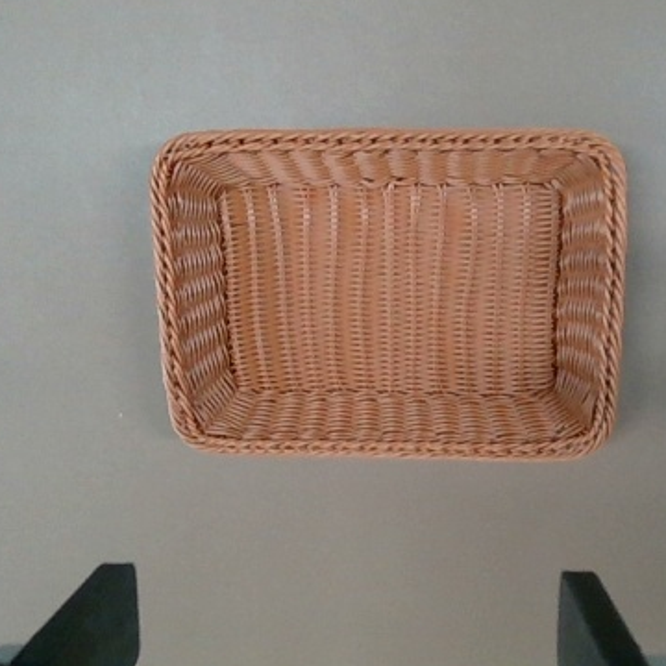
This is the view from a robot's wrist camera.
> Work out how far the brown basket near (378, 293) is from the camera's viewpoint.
23.3 in
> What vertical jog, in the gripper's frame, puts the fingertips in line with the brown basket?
2.4 in up
